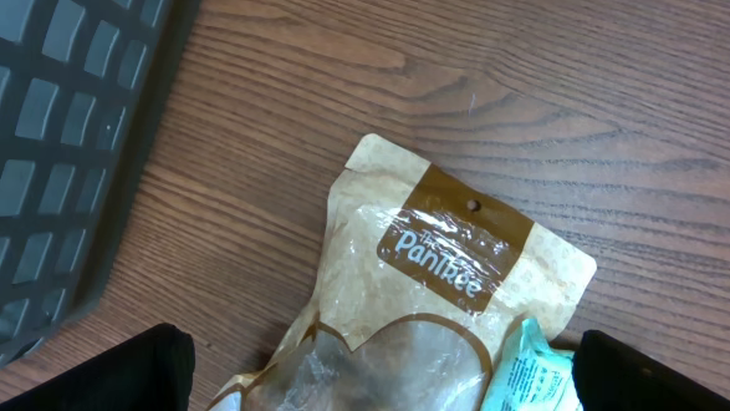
Input: gripper pushed 10 cm where it points... still short of the teal packet?
(a) No
(b) Yes
Output: (a) No
Input: How much more must the gripper move forward for its fingers to be level with the tan Panitee pouch?
(a) 23.2 cm
(b) 11.4 cm
Output: (b) 11.4 cm
Input: To center the gripper on the tan Panitee pouch, go left or right?
(a) right
(b) left
Output: (a) right
Input: Sideways, where's the teal packet compared to the fingertips?
(a) left: 7.8 cm
(b) right: 7.8 cm
Output: (b) right: 7.8 cm
